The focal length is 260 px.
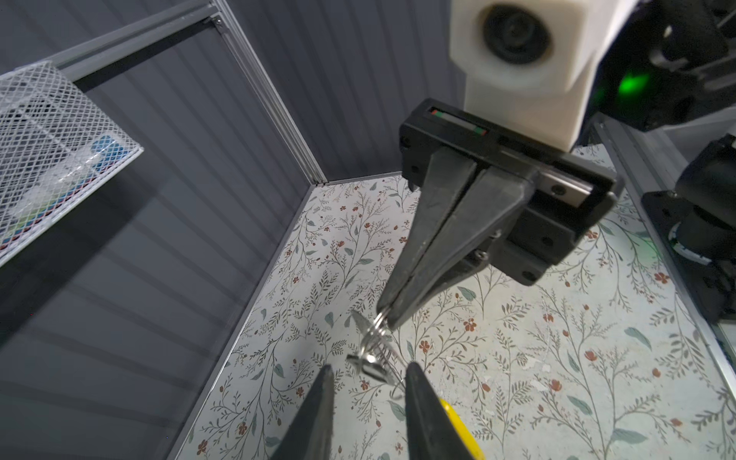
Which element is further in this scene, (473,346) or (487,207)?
(473,346)

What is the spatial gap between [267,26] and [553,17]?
2.288 feet

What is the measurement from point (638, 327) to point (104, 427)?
2.472 ft

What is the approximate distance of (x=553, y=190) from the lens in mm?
119

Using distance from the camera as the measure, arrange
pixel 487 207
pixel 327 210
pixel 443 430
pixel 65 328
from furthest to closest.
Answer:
pixel 327 210 → pixel 65 328 → pixel 487 207 → pixel 443 430

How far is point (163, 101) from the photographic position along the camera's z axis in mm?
474

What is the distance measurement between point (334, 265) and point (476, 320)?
0.304m

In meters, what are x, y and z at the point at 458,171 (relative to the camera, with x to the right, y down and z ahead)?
(0.041, -0.025, 0.117)

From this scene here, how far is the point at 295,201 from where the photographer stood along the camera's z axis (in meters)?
0.790

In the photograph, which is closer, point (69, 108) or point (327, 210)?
point (69, 108)

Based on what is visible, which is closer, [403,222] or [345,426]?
[345,426]

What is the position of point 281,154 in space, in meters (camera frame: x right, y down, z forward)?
(-0.251, -0.203, 0.743)

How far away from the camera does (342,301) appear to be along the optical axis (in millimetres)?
506

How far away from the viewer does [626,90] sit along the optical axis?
0.531ft

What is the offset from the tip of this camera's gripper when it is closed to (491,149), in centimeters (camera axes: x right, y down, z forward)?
(5.7, -8.5, 2.3)

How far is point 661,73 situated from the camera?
147 millimetres

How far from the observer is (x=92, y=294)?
38.0cm

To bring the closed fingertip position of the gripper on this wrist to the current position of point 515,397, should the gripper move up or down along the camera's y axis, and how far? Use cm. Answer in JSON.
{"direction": "down", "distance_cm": 14.4}

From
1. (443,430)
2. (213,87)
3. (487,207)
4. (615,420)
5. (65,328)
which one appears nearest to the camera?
(443,430)

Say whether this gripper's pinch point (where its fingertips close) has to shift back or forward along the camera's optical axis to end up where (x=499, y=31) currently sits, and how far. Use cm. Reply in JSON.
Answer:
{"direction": "back", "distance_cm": 2.5}

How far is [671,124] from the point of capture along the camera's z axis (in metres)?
0.163

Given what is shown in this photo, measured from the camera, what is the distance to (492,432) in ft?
1.017

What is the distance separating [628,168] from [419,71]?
429 millimetres

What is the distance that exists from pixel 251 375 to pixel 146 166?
393 millimetres

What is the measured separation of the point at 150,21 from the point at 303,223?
1.507ft

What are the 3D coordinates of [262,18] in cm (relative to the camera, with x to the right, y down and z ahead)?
(-23.4, -43.4, 56.7)

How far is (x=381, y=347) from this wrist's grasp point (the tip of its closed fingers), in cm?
3.7
